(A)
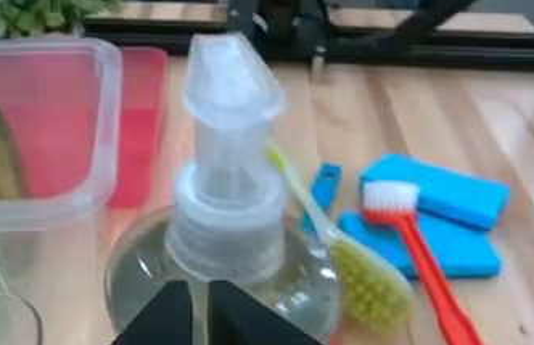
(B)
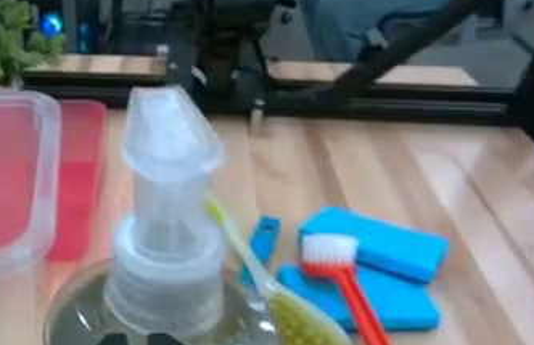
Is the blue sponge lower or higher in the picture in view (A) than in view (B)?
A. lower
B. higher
B. higher
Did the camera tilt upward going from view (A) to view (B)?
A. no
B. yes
B. yes
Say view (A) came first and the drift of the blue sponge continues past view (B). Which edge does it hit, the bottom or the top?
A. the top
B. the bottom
B. the bottom
